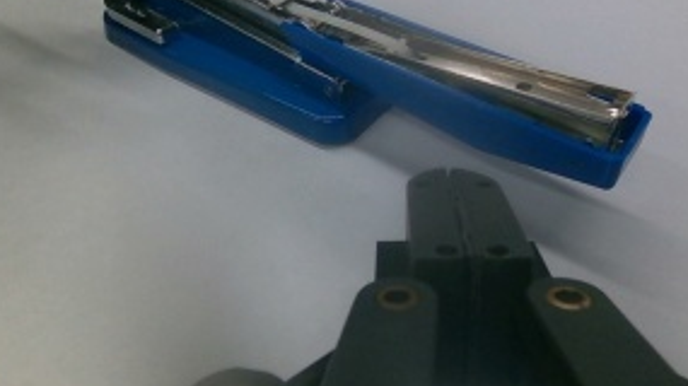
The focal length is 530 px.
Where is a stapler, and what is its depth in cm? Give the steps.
Location: (315, 63)
Edges: (338, 142), (386, 14)
Apparent size = √((386 − 338)² + (142 − 14)²) = 137 px
Physical size ≈ 4.5 cm
Distance from the camera = focal length × physical size / apparent size = 530 × 4.5 / 137 = 17.4 cm
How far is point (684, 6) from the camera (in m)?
0.238
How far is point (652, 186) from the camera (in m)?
0.165
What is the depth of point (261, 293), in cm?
14.0
